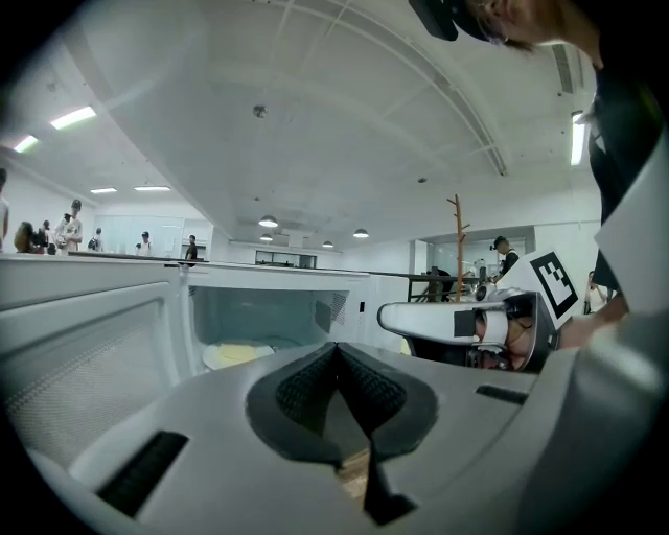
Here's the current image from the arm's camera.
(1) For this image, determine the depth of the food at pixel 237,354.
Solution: 27.8 centimeters or so.
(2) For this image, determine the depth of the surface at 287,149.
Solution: 277.6 centimeters or so.
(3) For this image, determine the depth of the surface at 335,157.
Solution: 306.1 centimeters or so.
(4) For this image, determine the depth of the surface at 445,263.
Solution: 453.9 centimeters or so.
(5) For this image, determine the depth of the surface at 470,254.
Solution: 398.7 centimeters or so.
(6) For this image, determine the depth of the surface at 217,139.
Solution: 203.2 centimeters or so.
